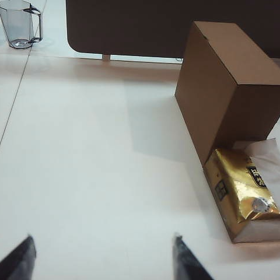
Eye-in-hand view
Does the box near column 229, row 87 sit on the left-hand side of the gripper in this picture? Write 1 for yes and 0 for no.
0
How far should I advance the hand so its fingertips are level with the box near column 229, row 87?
Around 31.1 cm forward.
